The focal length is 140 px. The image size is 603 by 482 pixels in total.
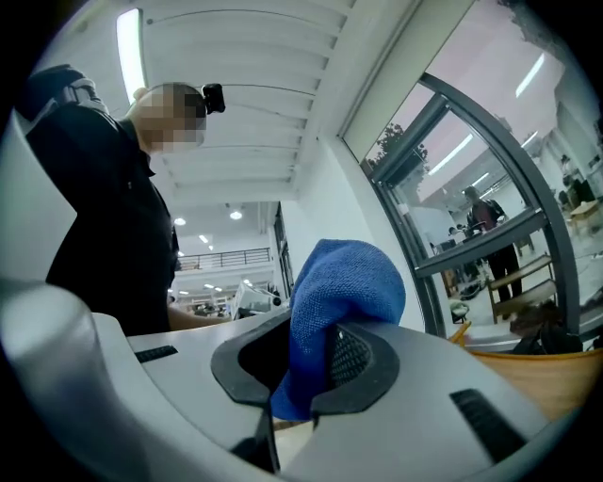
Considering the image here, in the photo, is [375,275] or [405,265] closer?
[375,275]

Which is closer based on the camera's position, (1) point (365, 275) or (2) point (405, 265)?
(1) point (365, 275)

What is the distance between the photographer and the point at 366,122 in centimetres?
102.4

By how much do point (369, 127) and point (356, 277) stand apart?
4.838ft

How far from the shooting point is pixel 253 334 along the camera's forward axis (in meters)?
0.063

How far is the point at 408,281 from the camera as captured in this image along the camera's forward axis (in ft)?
2.762

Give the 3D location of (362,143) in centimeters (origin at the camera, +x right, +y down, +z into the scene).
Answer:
(51.3, -90.5, 113.5)

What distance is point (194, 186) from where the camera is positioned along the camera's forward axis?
1.839 meters

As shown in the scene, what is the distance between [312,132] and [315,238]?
131.7 cm

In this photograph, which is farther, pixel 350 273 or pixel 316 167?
pixel 316 167

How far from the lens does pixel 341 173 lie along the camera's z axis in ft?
3.764

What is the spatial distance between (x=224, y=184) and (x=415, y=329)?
112.31 inches

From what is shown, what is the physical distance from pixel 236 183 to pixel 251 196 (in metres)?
0.353

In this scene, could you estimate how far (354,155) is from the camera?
1269 millimetres

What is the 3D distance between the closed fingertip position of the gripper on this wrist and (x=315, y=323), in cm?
3.5

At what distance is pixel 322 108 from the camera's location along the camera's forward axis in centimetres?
116.4

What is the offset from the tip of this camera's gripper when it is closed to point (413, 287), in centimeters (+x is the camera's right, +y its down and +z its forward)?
(74.4, 27.9, 72.6)

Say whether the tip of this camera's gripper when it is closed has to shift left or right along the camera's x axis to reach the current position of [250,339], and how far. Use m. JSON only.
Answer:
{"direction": "left", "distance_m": 0.021}

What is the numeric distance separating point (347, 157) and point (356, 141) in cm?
20.1

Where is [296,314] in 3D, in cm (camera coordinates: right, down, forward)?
(-0.7, 4.5, 8.0)

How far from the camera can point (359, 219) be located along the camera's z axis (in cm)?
101.1

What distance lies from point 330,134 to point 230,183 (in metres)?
1.669

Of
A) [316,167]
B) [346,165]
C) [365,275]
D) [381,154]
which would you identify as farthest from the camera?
[316,167]

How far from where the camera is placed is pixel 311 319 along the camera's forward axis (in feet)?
0.246

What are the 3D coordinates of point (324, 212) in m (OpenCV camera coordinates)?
(0.187, -0.302, 1.517)

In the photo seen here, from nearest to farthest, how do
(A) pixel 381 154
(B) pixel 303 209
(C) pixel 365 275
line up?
(C) pixel 365 275
(A) pixel 381 154
(B) pixel 303 209

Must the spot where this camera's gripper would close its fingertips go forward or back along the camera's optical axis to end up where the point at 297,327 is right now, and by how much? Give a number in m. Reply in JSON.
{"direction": "back", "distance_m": 0.028}
